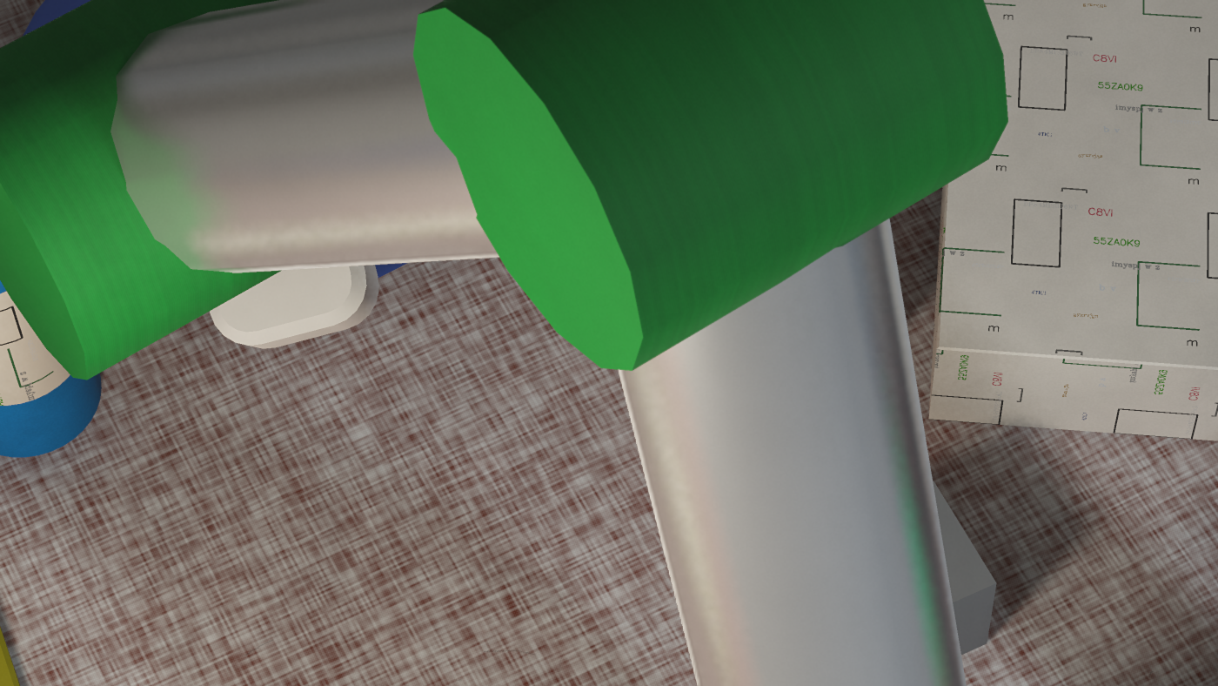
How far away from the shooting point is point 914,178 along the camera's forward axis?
0.811 m

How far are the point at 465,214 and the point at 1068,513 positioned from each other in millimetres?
508

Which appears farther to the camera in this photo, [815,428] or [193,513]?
[193,513]

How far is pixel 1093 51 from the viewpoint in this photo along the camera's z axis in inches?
53.51

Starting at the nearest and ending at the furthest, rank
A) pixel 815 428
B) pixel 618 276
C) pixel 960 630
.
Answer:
1. pixel 618 276
2. pixel 815 428
3. pixel 960 630

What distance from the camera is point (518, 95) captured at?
2.545 ft

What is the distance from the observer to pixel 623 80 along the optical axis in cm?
76.8

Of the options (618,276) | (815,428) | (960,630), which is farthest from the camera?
(960,630)

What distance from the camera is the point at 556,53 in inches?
30.33

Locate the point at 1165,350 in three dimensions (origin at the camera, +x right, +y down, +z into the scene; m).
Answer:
(0.214, 0.003, 1.282)

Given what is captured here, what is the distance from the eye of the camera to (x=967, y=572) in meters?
1.238

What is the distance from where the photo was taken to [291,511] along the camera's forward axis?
1314 mm

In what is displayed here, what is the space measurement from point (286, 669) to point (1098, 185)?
37.1cm

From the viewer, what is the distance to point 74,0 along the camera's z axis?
4.706 ft

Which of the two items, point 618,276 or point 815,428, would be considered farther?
point 815,428

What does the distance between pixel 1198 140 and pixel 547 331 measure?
0.893 ft

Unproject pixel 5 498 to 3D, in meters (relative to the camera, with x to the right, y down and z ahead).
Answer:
(-0.239, 0.061, 1.320)

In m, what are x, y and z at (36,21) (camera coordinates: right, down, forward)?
(-0.245, -0.137, 1.426)

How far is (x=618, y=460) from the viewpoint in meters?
1.323

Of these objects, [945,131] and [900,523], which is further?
[900,523]

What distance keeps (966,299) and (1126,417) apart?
0.081 m

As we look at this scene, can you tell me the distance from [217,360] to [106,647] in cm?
13.4

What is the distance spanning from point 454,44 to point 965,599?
0.496m
